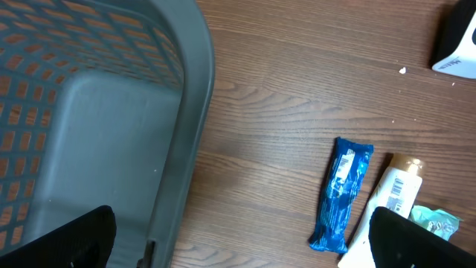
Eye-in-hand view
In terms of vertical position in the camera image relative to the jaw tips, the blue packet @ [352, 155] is further up.
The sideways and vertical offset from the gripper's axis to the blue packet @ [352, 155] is 18.2 cm right and 12.6 cm down.
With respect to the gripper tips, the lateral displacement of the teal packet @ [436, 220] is 30.8 cm right.
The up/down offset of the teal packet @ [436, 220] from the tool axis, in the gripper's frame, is 21.1 cm down.
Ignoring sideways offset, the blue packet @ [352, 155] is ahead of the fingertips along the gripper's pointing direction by 26.1 cm.
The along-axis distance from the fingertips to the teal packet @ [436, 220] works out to 20.5 cm.
